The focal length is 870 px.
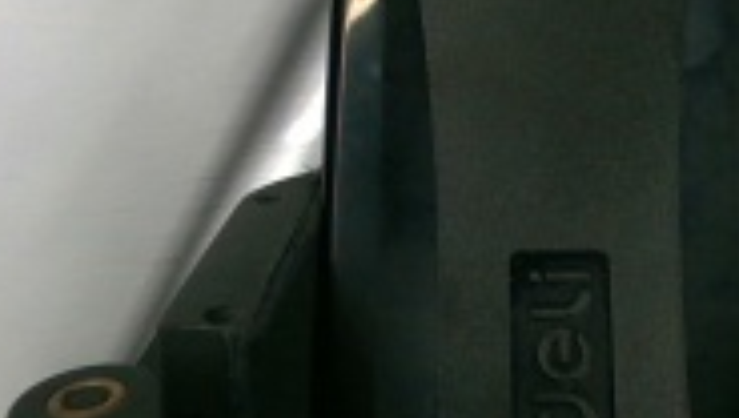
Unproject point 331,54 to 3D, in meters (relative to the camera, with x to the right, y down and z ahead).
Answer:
(-0.004, -0.016, 0.089)

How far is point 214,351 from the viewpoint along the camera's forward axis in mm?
67

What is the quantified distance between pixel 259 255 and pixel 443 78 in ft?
0.08

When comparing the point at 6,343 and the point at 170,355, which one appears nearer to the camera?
the point at 170,355

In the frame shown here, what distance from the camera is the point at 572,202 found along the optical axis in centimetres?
8.0

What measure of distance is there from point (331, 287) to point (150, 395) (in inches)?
0.84

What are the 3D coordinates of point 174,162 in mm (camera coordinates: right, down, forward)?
(-29, -7, 138)

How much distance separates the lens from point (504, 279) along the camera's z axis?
7.9 centimetres

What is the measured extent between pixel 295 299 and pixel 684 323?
3.5cm

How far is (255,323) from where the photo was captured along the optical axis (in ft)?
0.23

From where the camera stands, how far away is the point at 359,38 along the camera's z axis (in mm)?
87

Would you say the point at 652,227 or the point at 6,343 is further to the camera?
the point at 6,343

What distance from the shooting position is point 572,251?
3.10 inches

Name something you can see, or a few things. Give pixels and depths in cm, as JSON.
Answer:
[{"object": "black eraser", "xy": [548, 166], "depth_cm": 8.1}]

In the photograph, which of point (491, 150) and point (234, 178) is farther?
point (234, 178)

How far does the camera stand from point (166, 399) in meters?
0.07

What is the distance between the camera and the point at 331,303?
82mm
